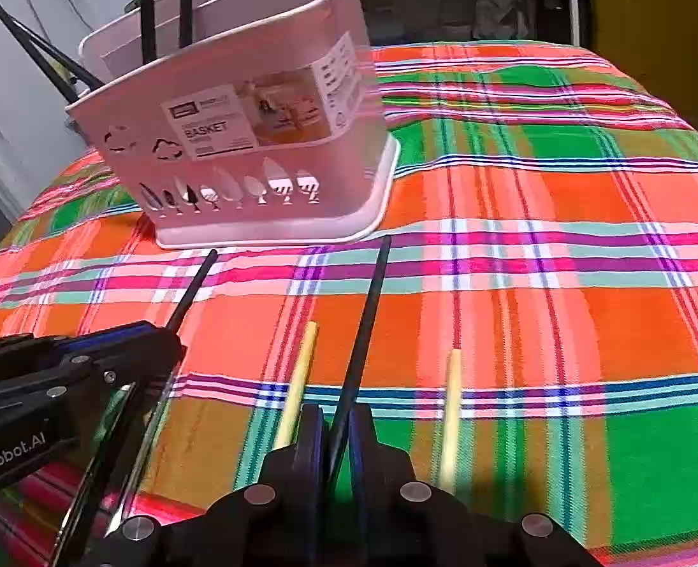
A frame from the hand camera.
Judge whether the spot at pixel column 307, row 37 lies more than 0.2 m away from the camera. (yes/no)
No.
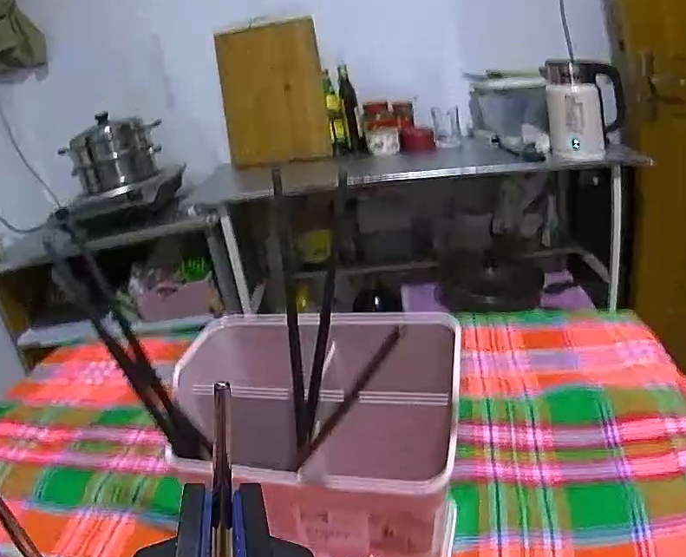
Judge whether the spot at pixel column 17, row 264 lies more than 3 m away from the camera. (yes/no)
No.
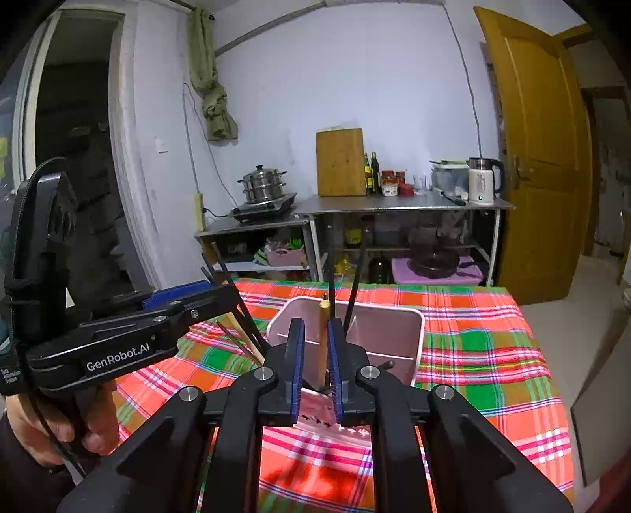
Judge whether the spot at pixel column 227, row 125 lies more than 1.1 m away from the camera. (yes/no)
Yes.
